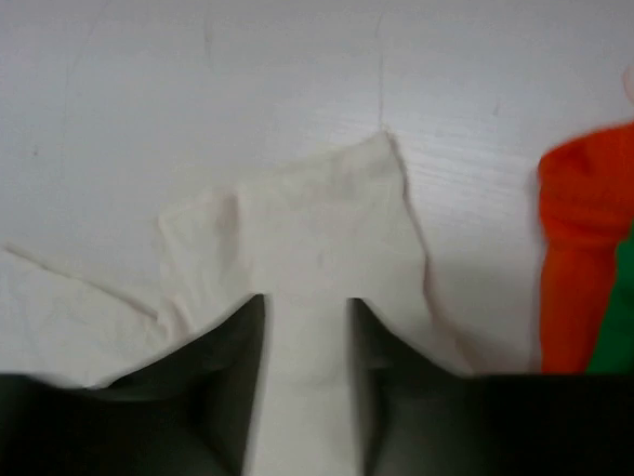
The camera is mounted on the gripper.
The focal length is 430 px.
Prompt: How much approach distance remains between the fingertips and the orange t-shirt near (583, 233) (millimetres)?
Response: 42mm.

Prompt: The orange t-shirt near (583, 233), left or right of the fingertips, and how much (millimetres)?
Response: Right: 117mm.

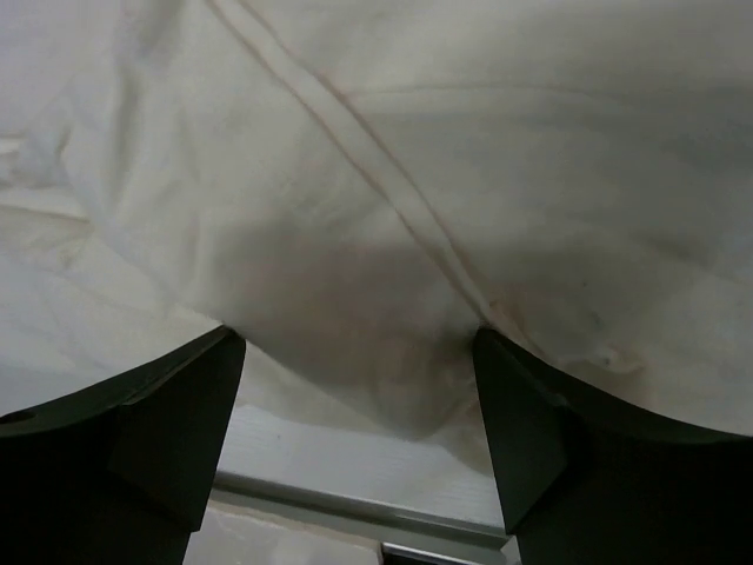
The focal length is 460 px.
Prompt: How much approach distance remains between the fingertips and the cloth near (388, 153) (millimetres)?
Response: 32mm.

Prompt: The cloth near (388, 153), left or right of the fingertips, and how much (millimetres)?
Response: Right: 10mm.

